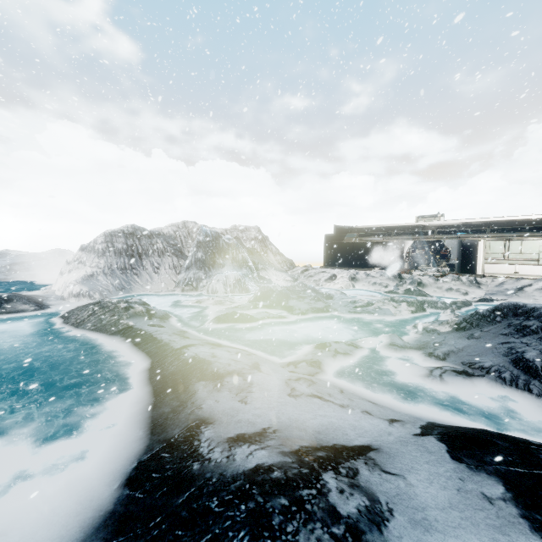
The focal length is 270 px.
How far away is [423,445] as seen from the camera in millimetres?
3900

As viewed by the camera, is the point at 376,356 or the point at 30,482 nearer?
the point at 30,482

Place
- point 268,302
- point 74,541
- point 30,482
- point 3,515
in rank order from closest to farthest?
point 74,541 → point 3,515 → point 30,482 → point 268,302

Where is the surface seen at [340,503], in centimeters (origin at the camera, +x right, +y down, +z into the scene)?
(68, 229, 267)

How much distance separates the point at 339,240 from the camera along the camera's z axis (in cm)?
2956

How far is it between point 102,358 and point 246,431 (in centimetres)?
630

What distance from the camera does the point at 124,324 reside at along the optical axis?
10422 mm

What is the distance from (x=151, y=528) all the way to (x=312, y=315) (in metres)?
10.6

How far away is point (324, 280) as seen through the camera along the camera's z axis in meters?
23.1

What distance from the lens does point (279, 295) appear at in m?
14.7

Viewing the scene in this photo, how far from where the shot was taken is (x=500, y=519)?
106 inches

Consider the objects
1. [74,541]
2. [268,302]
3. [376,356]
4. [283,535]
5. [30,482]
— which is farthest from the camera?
[268,302]

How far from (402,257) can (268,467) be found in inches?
965

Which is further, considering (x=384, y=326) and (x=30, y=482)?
(x=384, y=326)

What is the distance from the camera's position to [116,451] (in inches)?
172

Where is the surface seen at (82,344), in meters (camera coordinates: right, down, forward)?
(-6.61, 2.57, 9.51)

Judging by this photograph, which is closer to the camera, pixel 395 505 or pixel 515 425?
pixel 395 505

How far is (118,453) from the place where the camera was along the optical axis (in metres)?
4.31

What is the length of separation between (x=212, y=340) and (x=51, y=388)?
14.4ft

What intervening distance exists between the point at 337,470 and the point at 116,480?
301 centimetres

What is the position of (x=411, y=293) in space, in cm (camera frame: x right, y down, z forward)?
(937, 150, 1811)

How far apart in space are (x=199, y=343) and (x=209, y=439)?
4.68 metres

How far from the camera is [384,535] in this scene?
2412 mm
